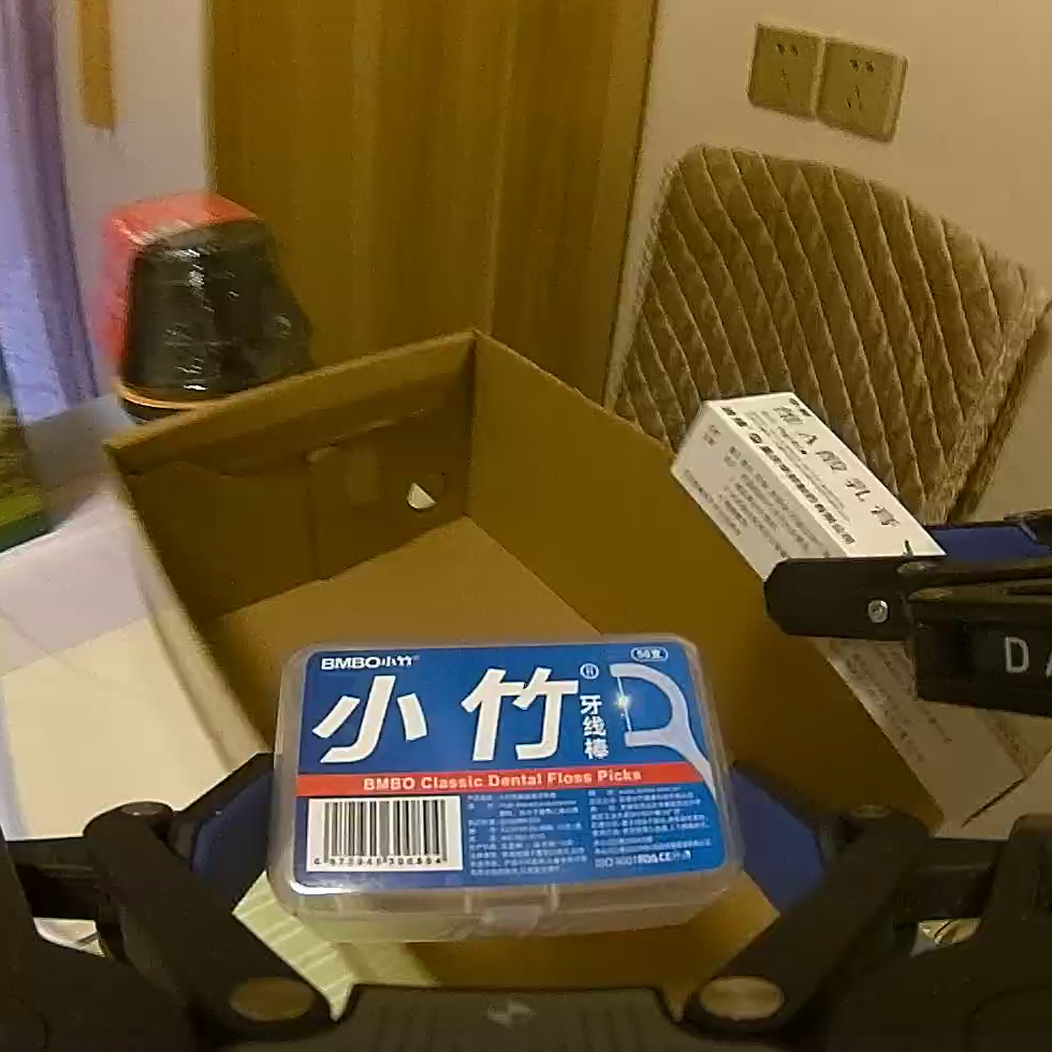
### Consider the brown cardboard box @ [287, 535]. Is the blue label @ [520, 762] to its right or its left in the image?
right

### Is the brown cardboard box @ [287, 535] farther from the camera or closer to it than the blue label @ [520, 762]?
farther

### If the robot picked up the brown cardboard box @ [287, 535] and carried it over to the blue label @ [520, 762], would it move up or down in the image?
down

